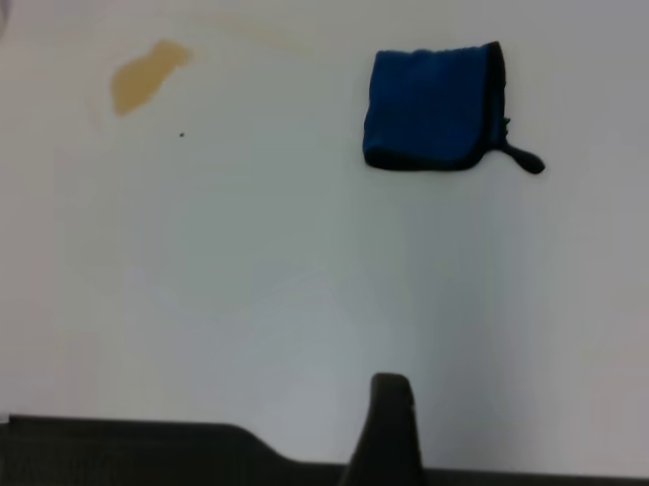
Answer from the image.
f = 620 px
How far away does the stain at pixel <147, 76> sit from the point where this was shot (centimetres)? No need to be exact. Approx. 58 cm.
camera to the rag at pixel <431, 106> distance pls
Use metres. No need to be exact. Approx. 0.54 m.
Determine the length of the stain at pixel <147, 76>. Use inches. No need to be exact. Approx. 3 in.
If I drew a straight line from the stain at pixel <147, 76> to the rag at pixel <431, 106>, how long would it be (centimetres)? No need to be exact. Approx. 26 cm.
